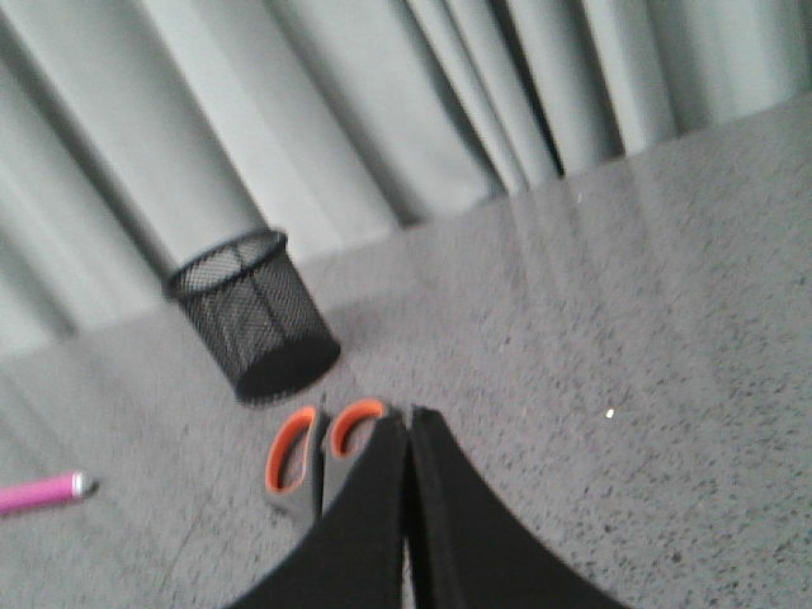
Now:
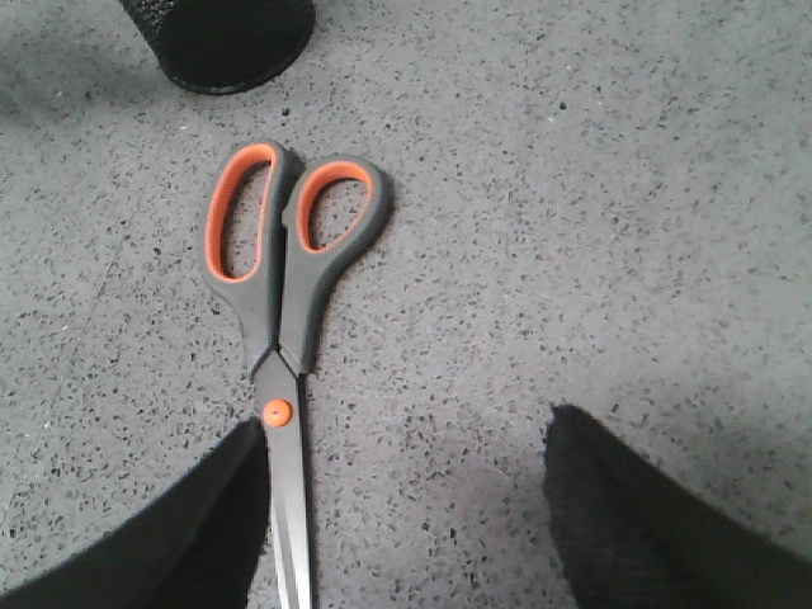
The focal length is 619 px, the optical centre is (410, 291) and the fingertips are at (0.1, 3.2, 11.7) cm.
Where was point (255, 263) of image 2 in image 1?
[302, 473]
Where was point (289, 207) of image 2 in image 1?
[326, 437]
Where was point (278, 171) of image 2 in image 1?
[317, 420]
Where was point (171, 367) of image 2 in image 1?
[239, 571]
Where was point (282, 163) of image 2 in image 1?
[319, 415]
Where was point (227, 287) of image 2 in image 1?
[282, 497]
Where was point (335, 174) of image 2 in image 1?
[359, 413]
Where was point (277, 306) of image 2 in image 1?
[319, 497]
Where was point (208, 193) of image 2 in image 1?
[268, 447]
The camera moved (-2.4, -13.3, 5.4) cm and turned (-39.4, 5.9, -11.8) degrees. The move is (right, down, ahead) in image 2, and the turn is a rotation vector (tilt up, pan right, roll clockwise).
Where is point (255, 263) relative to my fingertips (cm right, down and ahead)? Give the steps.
In image 1: (302, 473)
Lens distortion: small
With the camera's turn undone = (302, 473) rotated by (39.4, -5.9, 11.8) degrees = (234, -7)
Disparity in y = -7 − 263 = -270 px
Pixels from centre = -7 − 291 = -298 px
Depth = (focal length × move down − pixels from centre × move ahead) ÷ disparity = (619 × (-13.3) − (-298) × 5.4) ÷ (-270) = (-8232.7 − (-1609.2)) ÷ (-270) = -6623.5 ÷ (-270) = 24.5 cm
Right of the camera = (x − centre x) × depth ÷ focal length = (255 − 410) × 24.5 ÷ 619 = -6.1 cm
Down from the camera = (y − centre y) × depth ÷ focal length = (263 − 291) × 24.5 ÷ 619 = -1.1 cm
From the fingertips = (right, down, depth) − fingertips = (-6.1, -1.1, 24.5) − (0.1, 3.2, 11.7) = (-6.2, -4.3, 12.8) cm
If I closed now, would that point be between the fingertips? no
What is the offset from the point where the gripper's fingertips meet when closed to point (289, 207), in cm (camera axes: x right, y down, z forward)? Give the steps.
In image 1: (326, 437)
Lens distortion: small
With the camera's turn undone = (326, 437) rotated by (39.4, -5.9, 11.8) degrees = (264, -43)
Disparity in y = -43 − 207 = -250 px
Pixels from centre = -43 − 291 = -334 px
Depth = (focal length × move down − pixels from centre × move ahead) ÷ disparity = (619 × (-13.3) − (-334) × 5.4) ÷ (-250) = (-8232.7 − (-1803.6)) ÷ (-250) = -6429.1 ÷ (-250) = 25.7 cm
Right of the camera = (x − centre x) × depth ÷ focal length = (289 − 410) × 25.7 ÷ 619 = -5.0 cm
Down from the camera = (y − centre y) × depth ÷ focal length = (207 − 291) × 25.7 ÷ 619 = -3.5 cm
From the fingertips = (right, down, depth) − fingertips = (-5.0, -3.5, 25.7) − (0.1, 3.2, 11.7) = (-5.1, -6.7, 14.0) cm
If I closed now, would that point be between the fingertips? no
